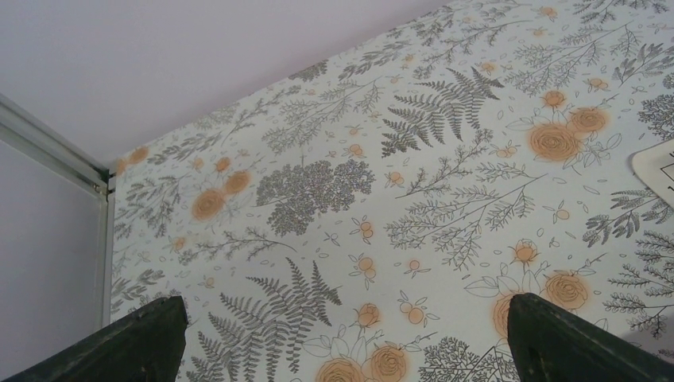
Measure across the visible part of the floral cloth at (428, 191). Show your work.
Actual size ≈ 56.6 cm
Opposite edges: (116, 191), (650, 191)
Size in the image = 650 − 116 = 534 px
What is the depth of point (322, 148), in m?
0.39
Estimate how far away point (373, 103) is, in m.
0.41
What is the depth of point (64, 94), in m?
0.41
